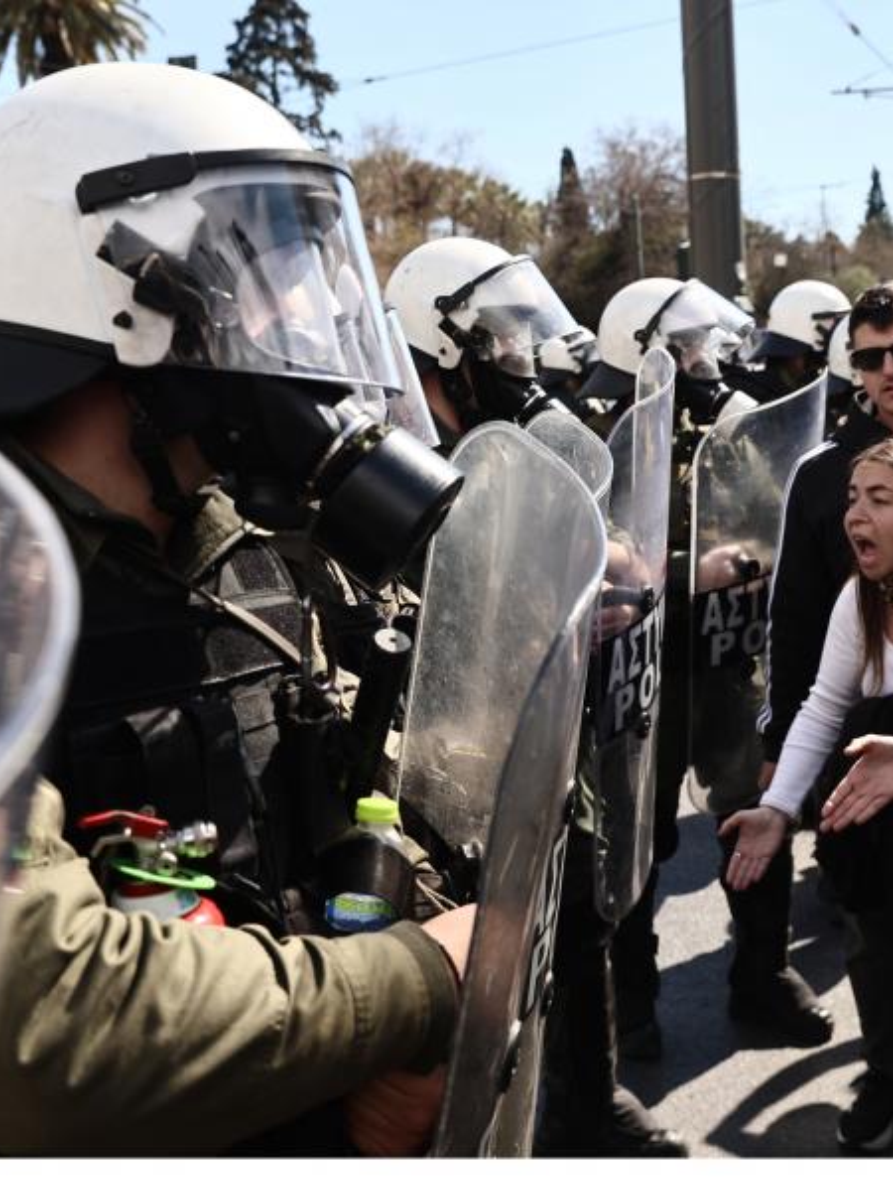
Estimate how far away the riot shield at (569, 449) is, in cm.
248.4
